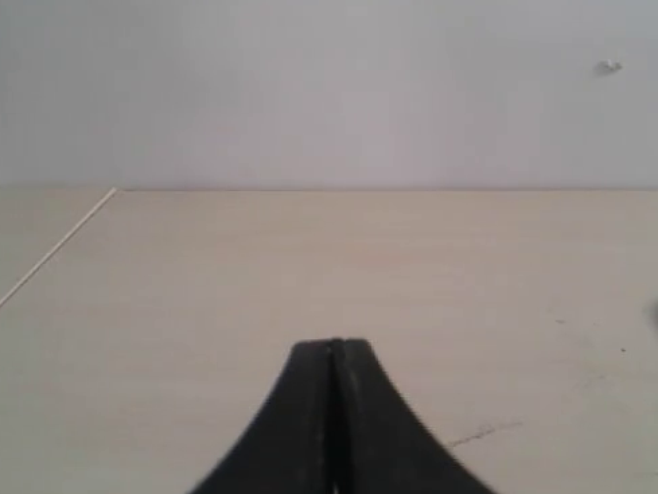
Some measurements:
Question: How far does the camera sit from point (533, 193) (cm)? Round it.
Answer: Somewhere near 68cm.

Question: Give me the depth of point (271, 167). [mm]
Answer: 710mm.

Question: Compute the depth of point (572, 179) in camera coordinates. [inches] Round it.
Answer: I'd say 27in.

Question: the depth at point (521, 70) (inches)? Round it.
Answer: 25in or so.

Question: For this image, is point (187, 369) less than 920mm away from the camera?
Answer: yep

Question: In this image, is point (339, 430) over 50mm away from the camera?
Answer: yep

